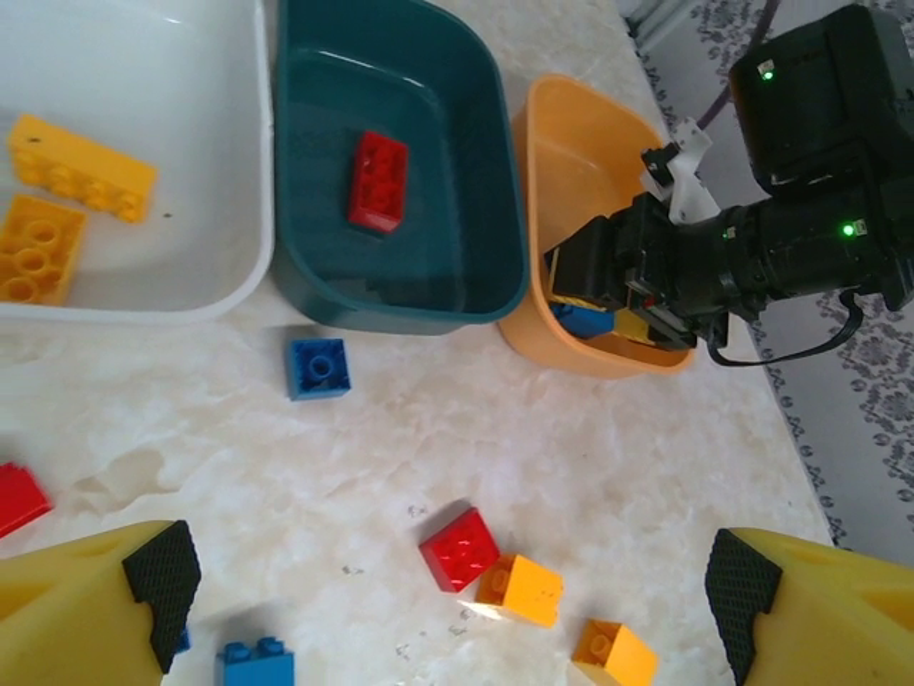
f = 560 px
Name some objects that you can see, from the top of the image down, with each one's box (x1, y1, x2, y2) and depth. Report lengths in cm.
- dark teal plastic bin: [273, 0, 528, 334]; 44.6 cm
- white plastic bin: [0, 0, 273, 323]; 35.4 cm
- orange plastic bin: [498, 74, 693, 379]; 52.6 cm
- orange toy brick: [7, 114, 157, 223]; 27.7 cm
- red toy brick: [348, 131, 408, 233]; 38.7 cm
- orange toy brick: [0, 194, 86, 306]; 27.9 cm
- blue toy brick: [286, 339, 351, 400]; 33.1 cm
- red toy brick: [420, 507, 500, 593]; 33.7 cm
- orange toy brick: [476, 555, 563, 627]; 33.5 cm
- orange toy brick: [573, 619, 658, 686]; 35.5 cm

